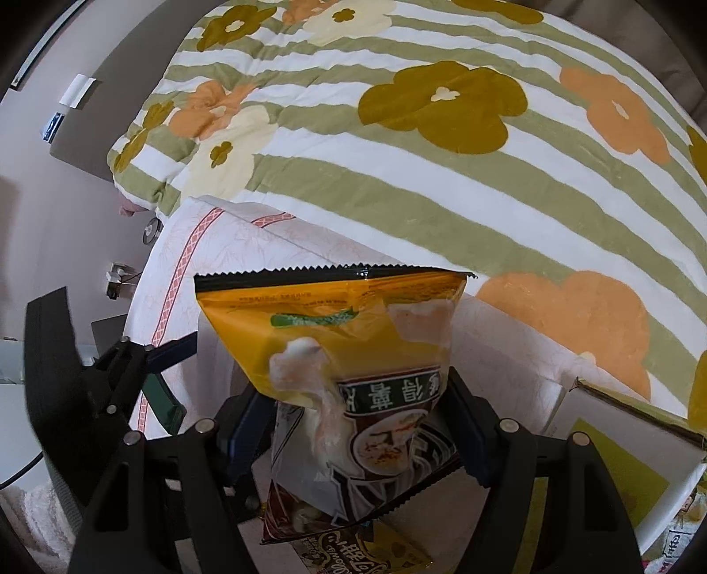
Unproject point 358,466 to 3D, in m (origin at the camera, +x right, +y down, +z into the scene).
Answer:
(0.001, 0.054, 0.077)

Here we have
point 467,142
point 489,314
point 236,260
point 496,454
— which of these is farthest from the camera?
point 467,142

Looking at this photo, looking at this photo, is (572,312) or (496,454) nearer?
(496,454)

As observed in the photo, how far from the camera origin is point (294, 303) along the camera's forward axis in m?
0.09

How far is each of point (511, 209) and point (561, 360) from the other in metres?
0.24

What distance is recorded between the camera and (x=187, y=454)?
58 mm

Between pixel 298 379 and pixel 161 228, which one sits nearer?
pixel 298 379

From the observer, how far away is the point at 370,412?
7.9cm

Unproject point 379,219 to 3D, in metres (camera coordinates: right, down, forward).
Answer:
(0.033, -0.109, 0.347)

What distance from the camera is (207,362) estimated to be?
0.17m

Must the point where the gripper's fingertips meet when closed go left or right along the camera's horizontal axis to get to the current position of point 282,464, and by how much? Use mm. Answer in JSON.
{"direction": "left", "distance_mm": 30}

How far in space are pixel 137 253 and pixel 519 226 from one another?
4.948 feet

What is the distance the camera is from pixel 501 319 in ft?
0.60

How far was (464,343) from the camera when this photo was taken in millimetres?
153

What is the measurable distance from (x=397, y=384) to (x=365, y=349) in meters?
0.01

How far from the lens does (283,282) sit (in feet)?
0.29

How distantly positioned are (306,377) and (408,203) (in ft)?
1.04

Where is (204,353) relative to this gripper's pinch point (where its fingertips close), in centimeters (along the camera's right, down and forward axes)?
(-10.7, 0.0, 3.9)

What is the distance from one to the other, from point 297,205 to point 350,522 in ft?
1.27

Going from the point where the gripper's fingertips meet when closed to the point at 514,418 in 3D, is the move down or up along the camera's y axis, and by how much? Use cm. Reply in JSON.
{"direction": "down", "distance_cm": 3.5}

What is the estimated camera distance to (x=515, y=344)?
6.51 inches

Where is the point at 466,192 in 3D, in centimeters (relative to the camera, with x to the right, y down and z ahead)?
(15.5, -15.1, 33.0)

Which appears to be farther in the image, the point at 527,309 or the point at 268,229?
the point at 527,309

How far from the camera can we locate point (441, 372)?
0.289ft

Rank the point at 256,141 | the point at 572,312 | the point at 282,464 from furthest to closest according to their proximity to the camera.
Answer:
the point at 256,141 > the point at 572,312 > the point at 282,464

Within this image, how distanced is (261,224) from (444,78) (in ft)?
1.44

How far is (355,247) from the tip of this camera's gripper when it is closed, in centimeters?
12.9
